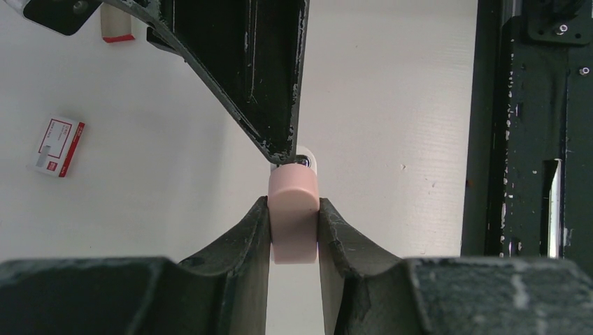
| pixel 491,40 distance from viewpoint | 36 centimetres. |
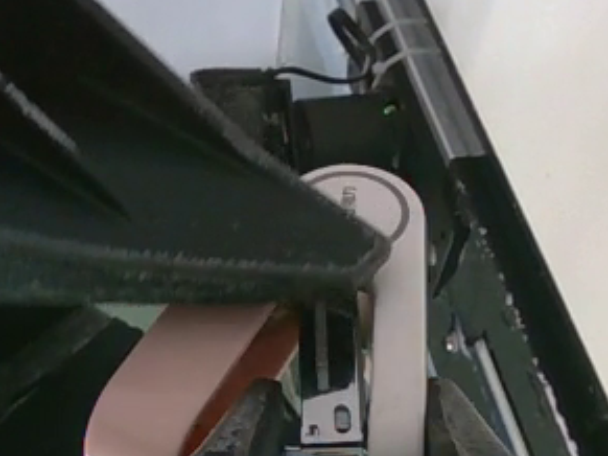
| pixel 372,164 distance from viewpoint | 53 centimetres. |
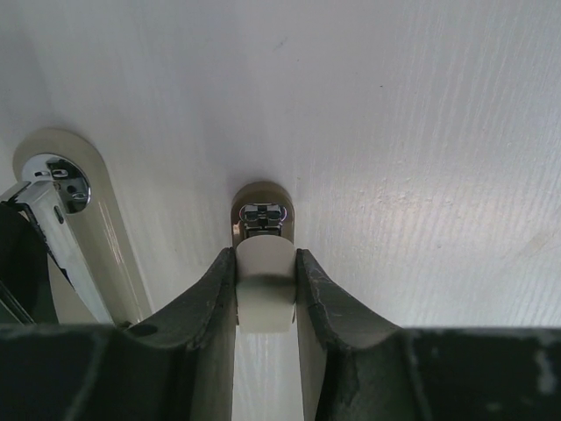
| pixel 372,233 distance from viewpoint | 18 centimetres. |
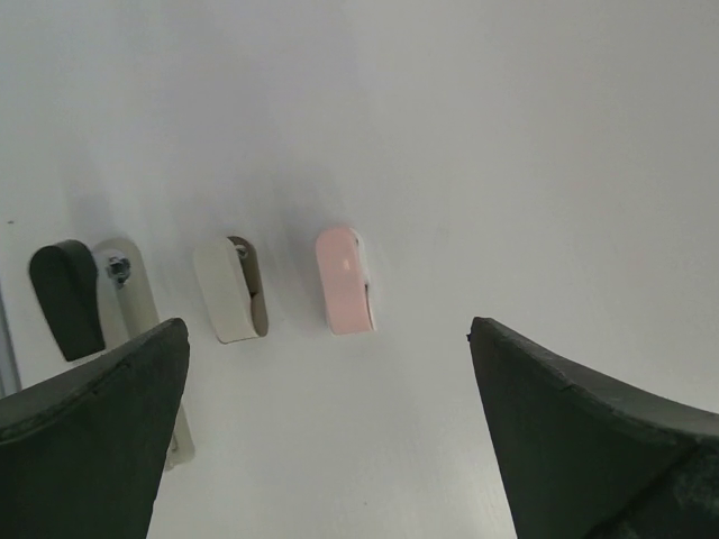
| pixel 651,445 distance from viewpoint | 7 centimetres. |
